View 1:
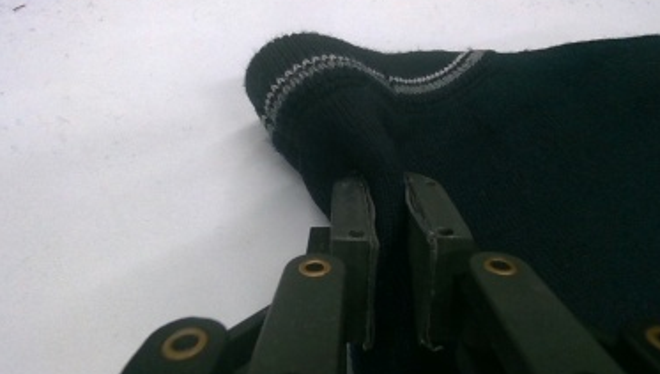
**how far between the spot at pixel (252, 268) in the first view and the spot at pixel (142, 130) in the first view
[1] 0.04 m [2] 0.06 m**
2

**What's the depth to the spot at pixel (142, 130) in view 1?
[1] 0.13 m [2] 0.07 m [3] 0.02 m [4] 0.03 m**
1

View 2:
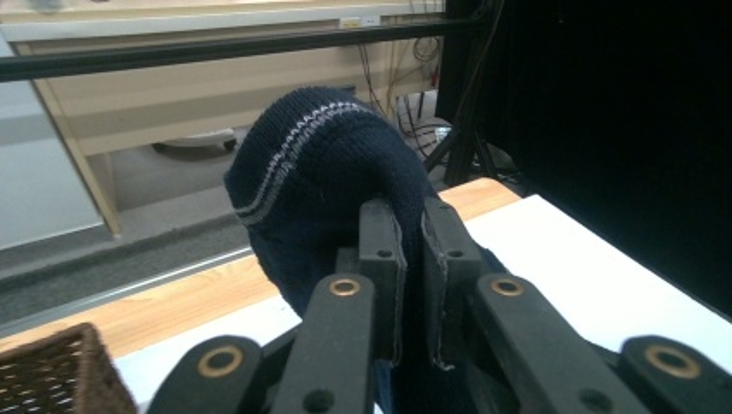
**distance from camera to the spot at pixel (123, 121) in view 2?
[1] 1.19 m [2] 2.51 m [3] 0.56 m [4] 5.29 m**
1

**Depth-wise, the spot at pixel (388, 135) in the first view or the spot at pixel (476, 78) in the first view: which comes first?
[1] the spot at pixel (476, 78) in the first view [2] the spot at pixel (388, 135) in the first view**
2

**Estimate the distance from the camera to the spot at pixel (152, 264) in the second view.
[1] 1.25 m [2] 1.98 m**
1

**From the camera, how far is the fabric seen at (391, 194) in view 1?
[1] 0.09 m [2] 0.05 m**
1

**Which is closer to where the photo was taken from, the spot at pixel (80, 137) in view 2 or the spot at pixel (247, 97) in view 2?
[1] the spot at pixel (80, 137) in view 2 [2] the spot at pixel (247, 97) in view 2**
1

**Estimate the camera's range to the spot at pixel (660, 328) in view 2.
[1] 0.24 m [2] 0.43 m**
2

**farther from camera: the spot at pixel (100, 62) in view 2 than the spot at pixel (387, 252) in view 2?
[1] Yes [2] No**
1

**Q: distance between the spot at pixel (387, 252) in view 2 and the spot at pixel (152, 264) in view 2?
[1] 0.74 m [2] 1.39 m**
2

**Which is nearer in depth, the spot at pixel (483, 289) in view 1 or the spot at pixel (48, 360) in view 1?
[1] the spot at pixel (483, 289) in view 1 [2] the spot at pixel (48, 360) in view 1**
1

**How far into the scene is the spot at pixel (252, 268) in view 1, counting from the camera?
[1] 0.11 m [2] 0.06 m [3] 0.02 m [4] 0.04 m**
1

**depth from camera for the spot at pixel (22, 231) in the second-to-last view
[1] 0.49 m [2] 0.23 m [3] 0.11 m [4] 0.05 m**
3

